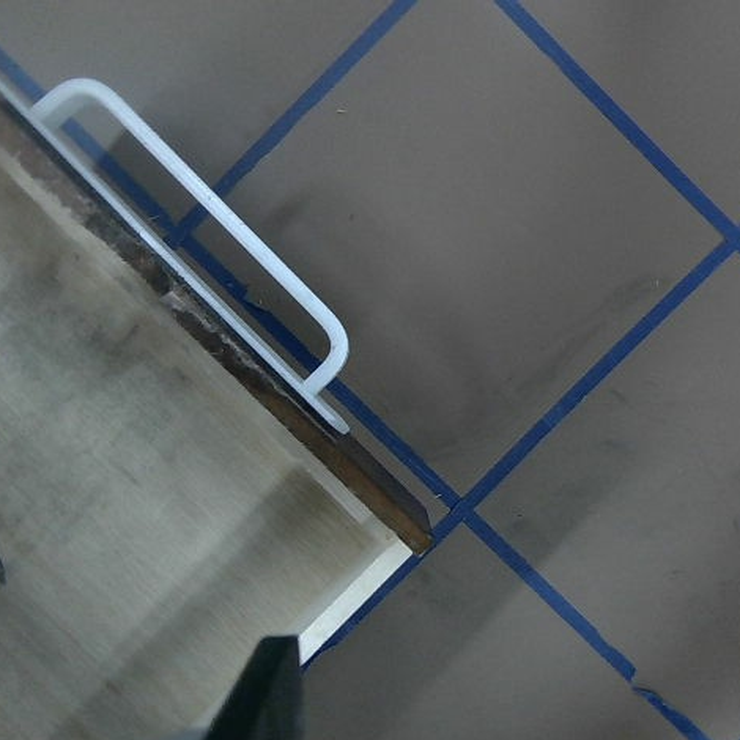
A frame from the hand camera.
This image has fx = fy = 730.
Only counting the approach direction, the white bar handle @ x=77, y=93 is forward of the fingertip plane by 16 centimeters.
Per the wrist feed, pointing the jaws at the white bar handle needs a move up.
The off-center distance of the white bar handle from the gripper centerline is 17 centimeters left.
